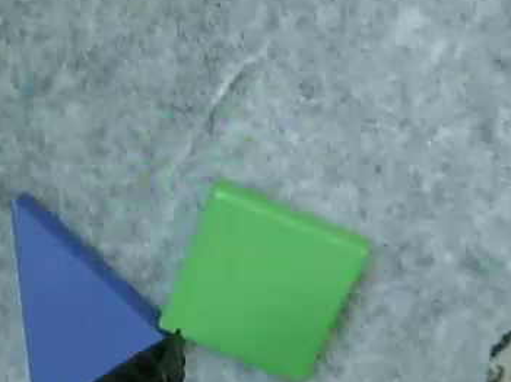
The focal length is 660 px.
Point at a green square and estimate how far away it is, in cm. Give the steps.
Location: (267, 276)
Edges: (188, 252), (338, 311)
Apparent span = sqrt((338 - 188)^2 + (311 - 252)^2) = 161 px
Physical span: about 3.5 cm
Distance = focal length * physical span / apparent span = 660 * 3.5 / 161 = 14.3 cm
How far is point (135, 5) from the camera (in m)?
0.132
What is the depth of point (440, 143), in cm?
13.7
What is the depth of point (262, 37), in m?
0.133
